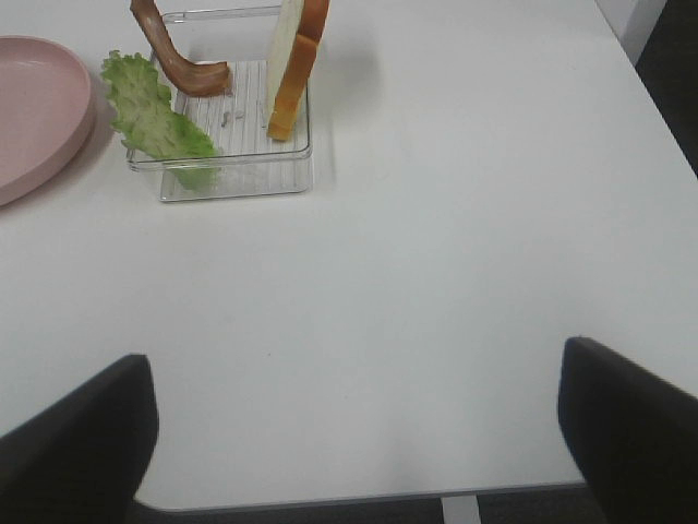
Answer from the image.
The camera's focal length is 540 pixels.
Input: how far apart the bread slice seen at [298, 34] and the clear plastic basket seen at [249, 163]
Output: 9.5 centimetres
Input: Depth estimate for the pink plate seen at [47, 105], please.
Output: 48.1 centimetres
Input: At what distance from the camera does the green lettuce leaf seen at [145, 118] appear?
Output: 40.6 centimetres
